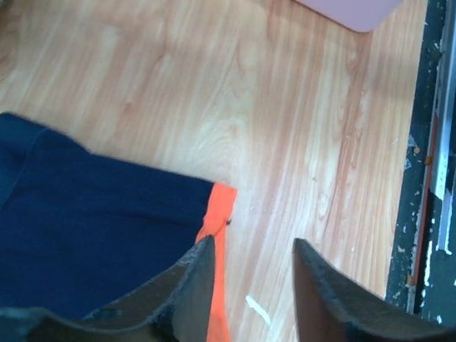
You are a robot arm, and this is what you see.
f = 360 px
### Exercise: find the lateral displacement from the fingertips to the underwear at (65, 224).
From here, 13.7 cm to the left.

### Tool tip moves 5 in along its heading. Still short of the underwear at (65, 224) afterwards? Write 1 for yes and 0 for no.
0

